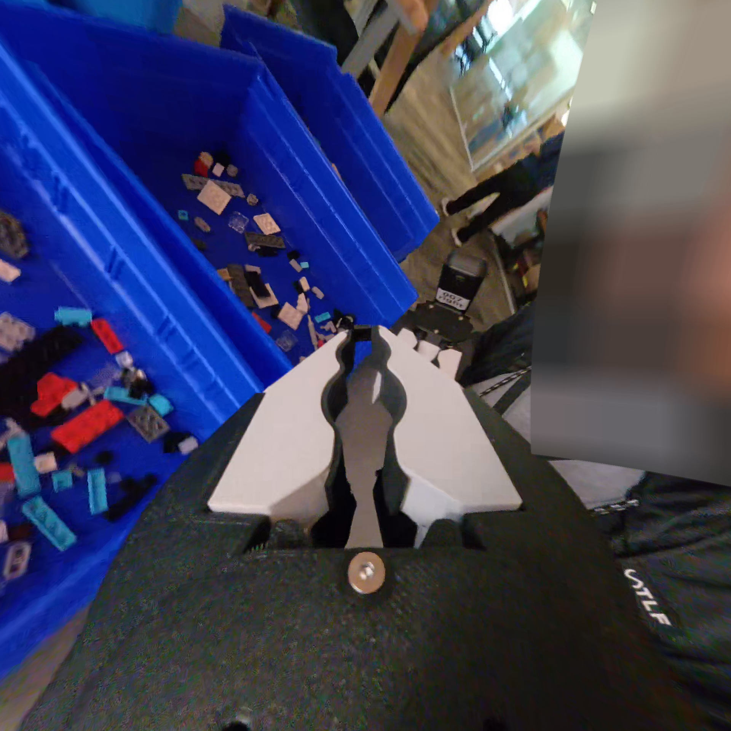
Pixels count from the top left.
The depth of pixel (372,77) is 60.0 in.
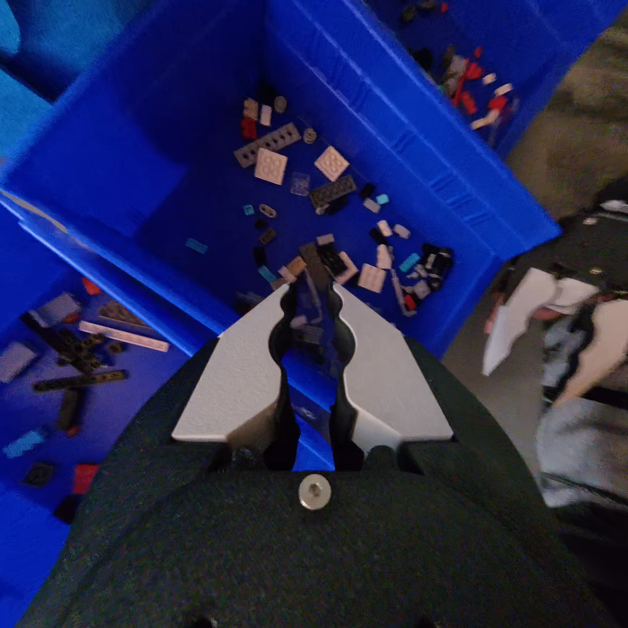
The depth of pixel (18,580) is 6.9 in.
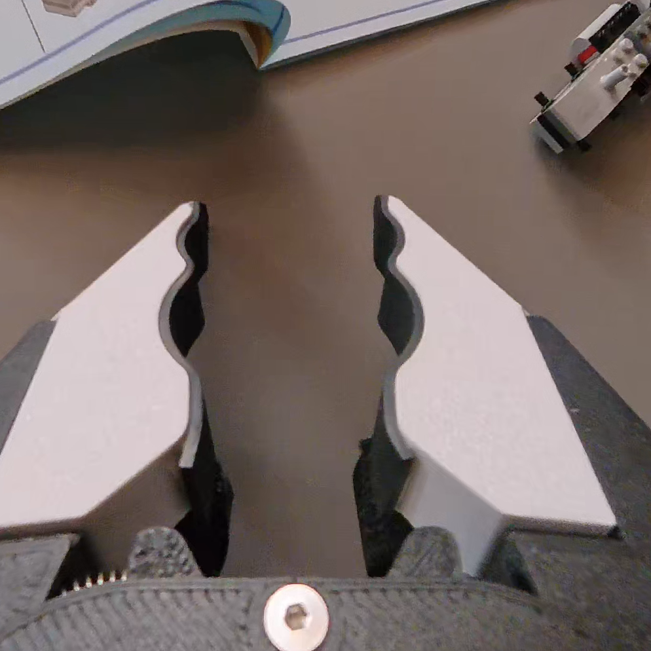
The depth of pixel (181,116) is 6.0 in.
